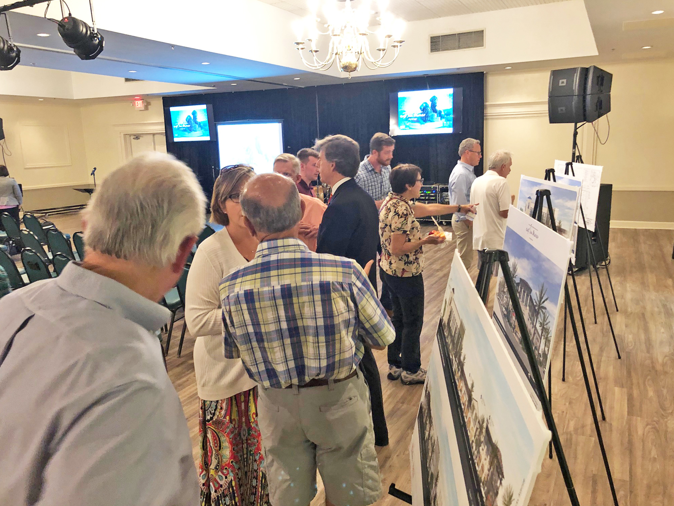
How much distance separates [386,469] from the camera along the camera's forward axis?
2.44 metres

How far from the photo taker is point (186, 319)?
5.77 feet

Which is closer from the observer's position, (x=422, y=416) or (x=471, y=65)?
(x=422, y=416)

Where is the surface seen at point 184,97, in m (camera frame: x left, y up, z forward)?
(3.78, 3.84, 11.90)

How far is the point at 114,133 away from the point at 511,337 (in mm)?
13999

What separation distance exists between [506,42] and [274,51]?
362 cm

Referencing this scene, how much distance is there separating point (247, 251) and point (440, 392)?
2.97ft

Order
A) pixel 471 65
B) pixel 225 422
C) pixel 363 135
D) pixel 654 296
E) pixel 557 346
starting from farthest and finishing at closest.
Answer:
1. pixel 363 135
2. pixel 471 65
3. pixel 654 296
4. pixel 557 346
5. pixel 225 422

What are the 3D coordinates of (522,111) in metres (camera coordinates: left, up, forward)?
(-3.41, 2.59, 8.84)

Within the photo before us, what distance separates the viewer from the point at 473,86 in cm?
887

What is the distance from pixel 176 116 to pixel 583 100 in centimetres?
989

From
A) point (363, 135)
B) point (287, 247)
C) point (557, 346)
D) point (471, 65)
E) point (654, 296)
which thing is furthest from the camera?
point (363, 135)

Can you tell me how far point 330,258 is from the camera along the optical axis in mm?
1523

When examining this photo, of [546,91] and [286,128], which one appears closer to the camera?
[546,91]

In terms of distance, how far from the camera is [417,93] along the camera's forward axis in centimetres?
930

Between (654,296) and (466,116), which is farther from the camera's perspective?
(466,116)

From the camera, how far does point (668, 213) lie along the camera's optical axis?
8302 mm

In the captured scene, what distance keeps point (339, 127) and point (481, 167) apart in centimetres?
311

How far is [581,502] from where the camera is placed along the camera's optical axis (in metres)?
2.21

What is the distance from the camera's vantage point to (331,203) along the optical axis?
2.44 metres

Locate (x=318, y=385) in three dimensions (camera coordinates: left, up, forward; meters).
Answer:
(0.06, -0.45, 1.62)

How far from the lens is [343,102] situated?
10.2 meters

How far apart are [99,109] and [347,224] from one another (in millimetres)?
13473
